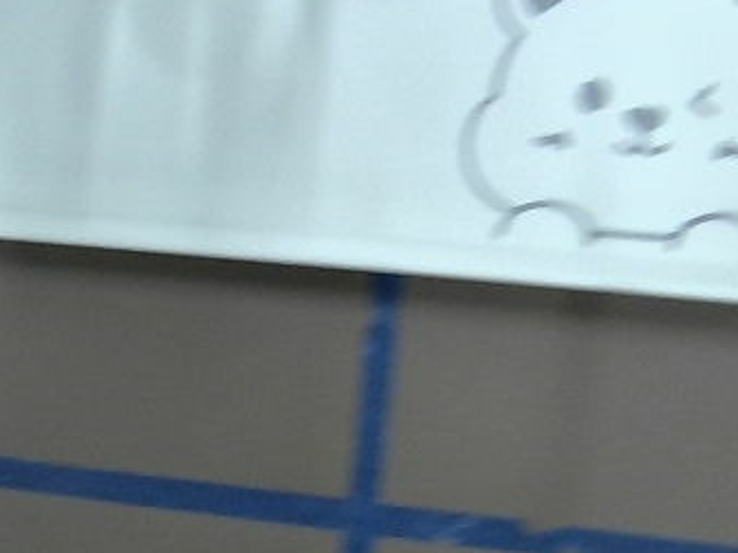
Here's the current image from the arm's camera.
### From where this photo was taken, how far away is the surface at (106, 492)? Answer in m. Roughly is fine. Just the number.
0.32

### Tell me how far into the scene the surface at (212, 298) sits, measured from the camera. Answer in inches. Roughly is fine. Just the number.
13

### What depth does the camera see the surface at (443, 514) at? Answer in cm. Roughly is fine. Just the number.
31

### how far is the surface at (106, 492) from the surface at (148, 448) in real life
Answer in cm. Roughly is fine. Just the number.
2

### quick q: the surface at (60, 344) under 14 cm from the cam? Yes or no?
No

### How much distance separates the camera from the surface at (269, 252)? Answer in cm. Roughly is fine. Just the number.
31

